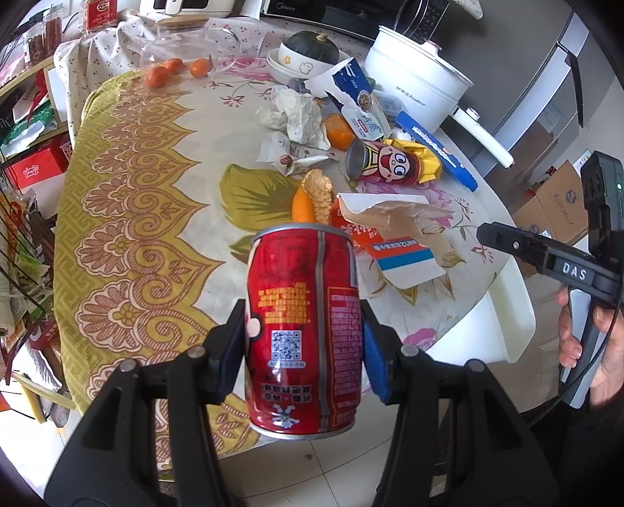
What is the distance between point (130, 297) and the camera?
0.472 ft

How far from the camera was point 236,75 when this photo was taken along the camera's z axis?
35.5 centimetres

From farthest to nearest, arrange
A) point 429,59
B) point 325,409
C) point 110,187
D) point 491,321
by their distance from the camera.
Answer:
point 491,321, point 429,59, point 110,187, point 325,409

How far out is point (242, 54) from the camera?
394mm

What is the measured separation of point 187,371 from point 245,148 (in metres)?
0.246

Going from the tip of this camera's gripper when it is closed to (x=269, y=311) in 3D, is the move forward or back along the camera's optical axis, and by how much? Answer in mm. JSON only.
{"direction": "back", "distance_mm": 44}

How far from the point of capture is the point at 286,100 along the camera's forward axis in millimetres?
239

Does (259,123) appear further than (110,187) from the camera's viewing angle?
Yes

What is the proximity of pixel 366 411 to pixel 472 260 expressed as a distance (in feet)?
1.275

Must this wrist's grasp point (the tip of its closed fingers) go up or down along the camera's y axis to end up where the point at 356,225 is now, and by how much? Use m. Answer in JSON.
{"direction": "up", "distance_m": 0.053}

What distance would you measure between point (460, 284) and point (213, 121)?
0.373 metres

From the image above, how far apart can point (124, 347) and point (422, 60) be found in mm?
543

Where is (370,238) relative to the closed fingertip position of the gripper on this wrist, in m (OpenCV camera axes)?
(0.061, -0.041, 0.076)

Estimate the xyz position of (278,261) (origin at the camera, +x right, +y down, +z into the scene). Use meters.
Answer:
(-0.009, 0.006, 0.092)

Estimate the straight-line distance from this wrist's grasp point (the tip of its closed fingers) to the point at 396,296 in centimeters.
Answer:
12.3

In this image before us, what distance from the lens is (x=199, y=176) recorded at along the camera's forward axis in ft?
0.713

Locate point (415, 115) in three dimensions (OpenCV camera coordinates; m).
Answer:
(0.221, -0.252, 0.379)

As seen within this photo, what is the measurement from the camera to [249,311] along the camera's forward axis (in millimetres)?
93

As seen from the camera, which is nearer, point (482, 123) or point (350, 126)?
point (350, 126)

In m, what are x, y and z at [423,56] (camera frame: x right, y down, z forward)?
(0.211, -0.327, 0.276)

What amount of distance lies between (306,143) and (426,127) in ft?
1.012

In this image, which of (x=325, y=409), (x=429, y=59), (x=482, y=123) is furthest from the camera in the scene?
(x=482, y=123)

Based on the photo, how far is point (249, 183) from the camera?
230mm

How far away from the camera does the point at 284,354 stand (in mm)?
79

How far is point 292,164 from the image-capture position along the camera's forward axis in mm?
237

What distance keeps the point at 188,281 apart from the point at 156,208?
0.255 feet

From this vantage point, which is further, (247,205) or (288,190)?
(288,190)
